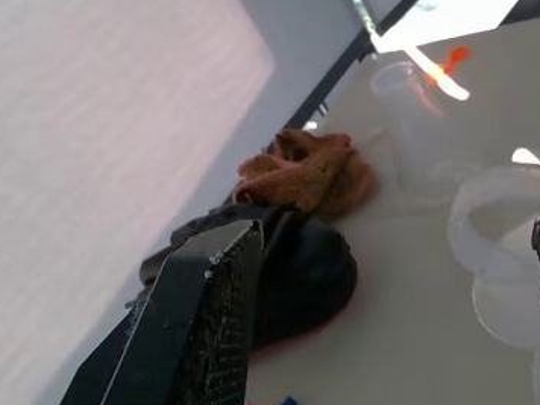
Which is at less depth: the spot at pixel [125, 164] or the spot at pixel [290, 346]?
The spot at pixel [290, 346] is nearer.
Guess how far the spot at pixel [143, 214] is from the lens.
Estimated at 85.7 centimetres.
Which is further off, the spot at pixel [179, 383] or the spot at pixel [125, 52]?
The more distant is the spot at pixel [125, 52].
